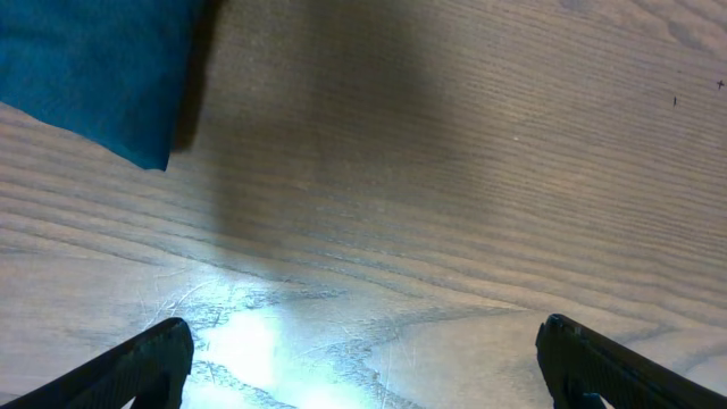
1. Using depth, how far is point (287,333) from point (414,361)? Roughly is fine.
about 7 centimeters
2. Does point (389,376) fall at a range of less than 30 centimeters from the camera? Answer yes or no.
yes
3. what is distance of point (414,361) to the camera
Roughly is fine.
about 20 centimeters
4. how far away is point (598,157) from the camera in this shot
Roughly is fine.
about 22 centimeters
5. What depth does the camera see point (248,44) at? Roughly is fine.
about 18 centimeters
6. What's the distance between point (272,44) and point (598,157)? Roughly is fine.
about 20 centimeters
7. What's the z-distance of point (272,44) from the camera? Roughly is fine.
about 18 centimeters
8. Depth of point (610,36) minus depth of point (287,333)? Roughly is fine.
about 3 centimeters
